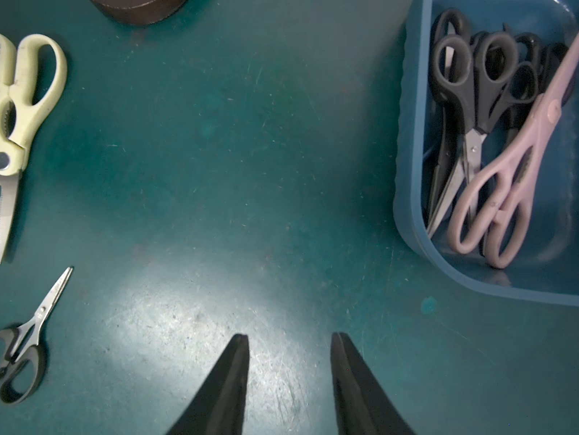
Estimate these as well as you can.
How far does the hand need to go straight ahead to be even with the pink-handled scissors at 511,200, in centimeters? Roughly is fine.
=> 11 centimeters
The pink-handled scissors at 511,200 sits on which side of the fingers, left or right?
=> right
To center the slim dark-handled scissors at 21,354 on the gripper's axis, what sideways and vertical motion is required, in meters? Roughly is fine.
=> 0.23 meters left, 0.11 meters down
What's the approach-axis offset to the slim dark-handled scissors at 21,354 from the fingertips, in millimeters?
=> 77 millimeters
